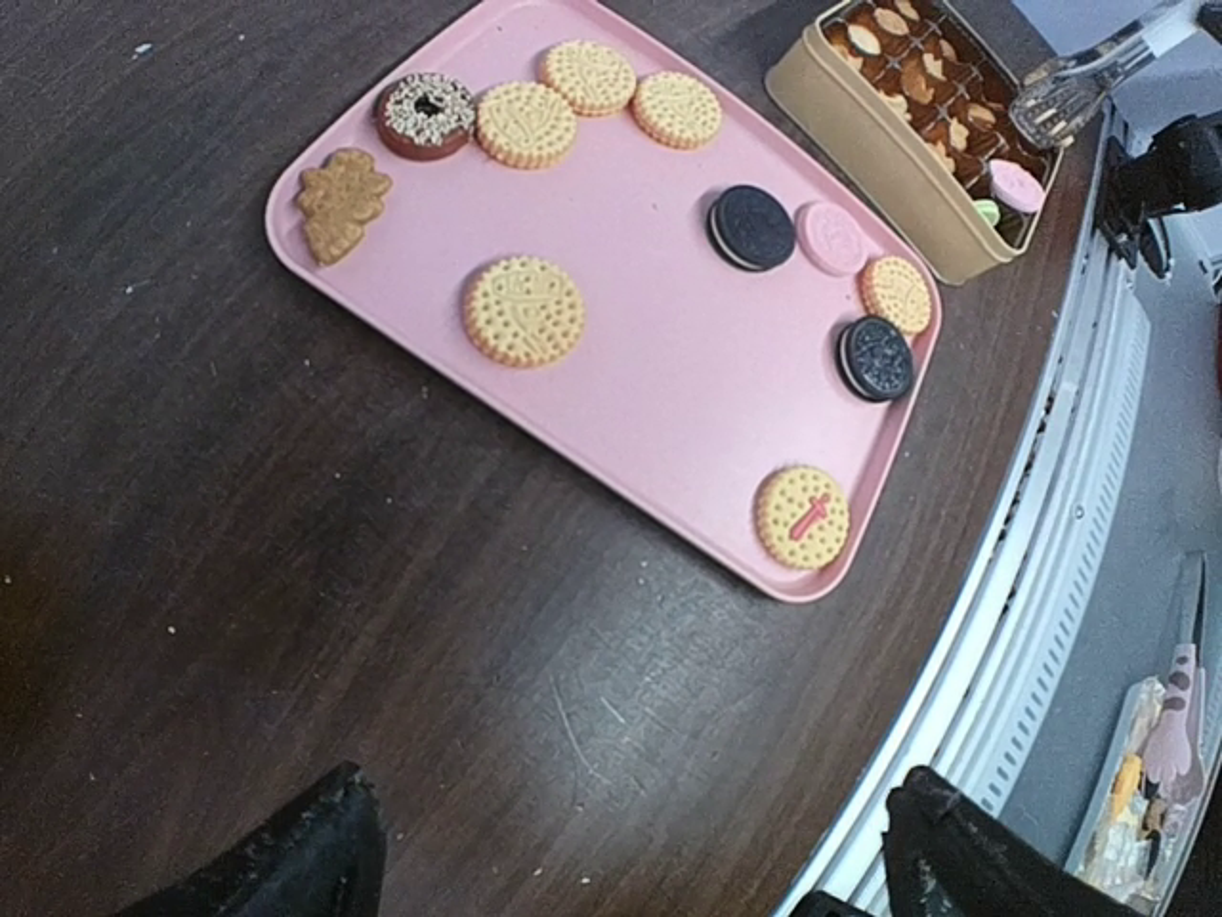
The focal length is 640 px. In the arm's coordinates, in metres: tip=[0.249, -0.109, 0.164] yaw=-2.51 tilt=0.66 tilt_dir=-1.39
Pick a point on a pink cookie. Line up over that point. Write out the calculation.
Pink cookie: pixel (829, 234)
Going straight down, the gripper lands at: (503, 674)
Error right in the picture ≈ 0.163 m
Error up in the picture ≈ 0.220 m
Picture right, in the arm's axes = (cos(yaw), sin(yaw)) = (cos(-2.51), sin(-2.51)) = (-0.807, -0.590)
Picture up, in the arm's axes = (-sin(yaw), cos(yaw)) = (0.590, -0.807)
Move = error right * picture right + error up * picture up = 0.163 * (-0.807, -0.590) + 0.220 * (0.590, -0.807) = (-0.002, -0.274) m
Goal = tip + move = (0.249, -0.109) + (-0.002, -0.274) = (0.247, -0.383) m
Distance to move = sqrt((-0.002)^2 + (-0.274)^2) = 0.274 m
Lined up to begin with (within 0.02 m)? 0.274 >= 0.02, so no
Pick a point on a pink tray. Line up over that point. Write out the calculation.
Pink tray: pixel (697, 386)
Going straight down, the gripper lands at: (503, 674)
Error right in the picture ≈ 0.083 m
Error up in the picture ≈ 0.124 m
Picture right, in the arm's axes = (cos(yaw), sin(yaw)) = (cos(-2.51), sin(-2.51)) = (-0.807, -0.590)
Picture up, in the arm's axes = (-sin(yaw), cos(yaw)) = (0.590, -0.807)
Move = error right * picture right + error up * picture up = 0.083 * (-0.807, -0.590) + 0.124 * (0.590, -0.807) = (0.006, -0.149) m
Goal = tip + move = (0.249, -0.109) + (0.006, -0.149) = (0.255, -0.258) m
Distance to move = sqrt(0.006^2 + (-0.149)^2) = 0.149 m
Lined up to begin with (within 0.02 m)? 0.149 >= 0.02, so no
